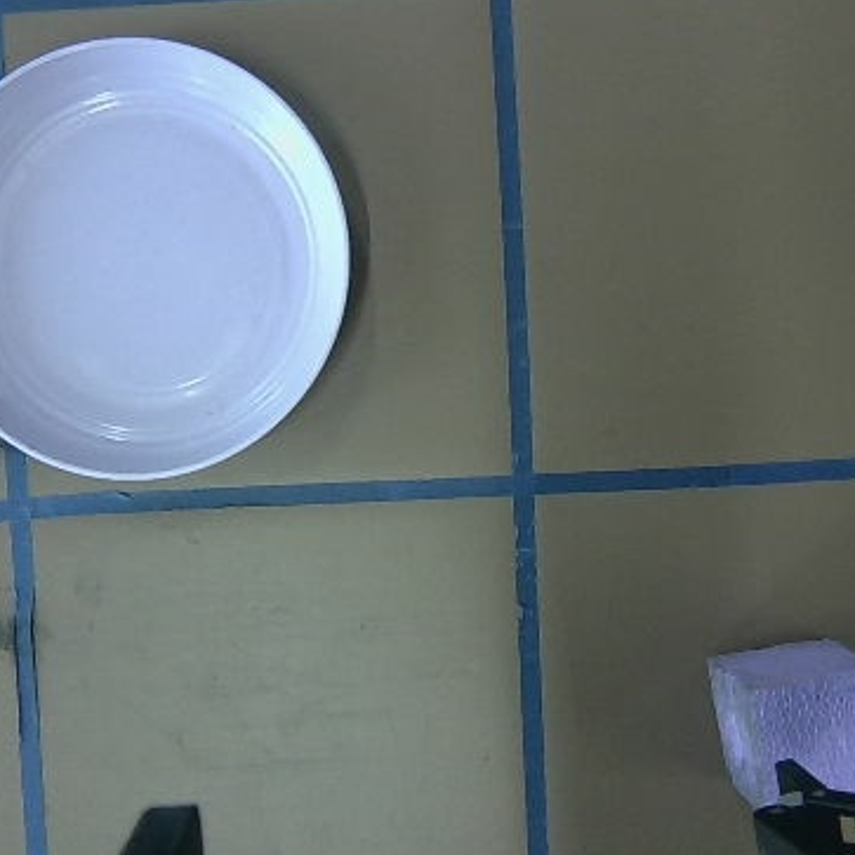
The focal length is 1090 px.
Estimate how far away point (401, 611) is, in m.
0.517
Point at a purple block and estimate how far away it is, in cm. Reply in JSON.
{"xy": [802, 721], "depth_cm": 45.1}
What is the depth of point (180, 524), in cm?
51.8
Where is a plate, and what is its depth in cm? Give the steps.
Position in the image: (133, 257)
Opposite edges: (131, 38), (131, 479)
Apparent size = 479 - 38 = 441 px
Physical size ≈ 20.0 cm
Depth = focal length * physical size / apparent size = 1090 * 20.0 / 441 = 49.4 cm
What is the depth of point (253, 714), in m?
0.519
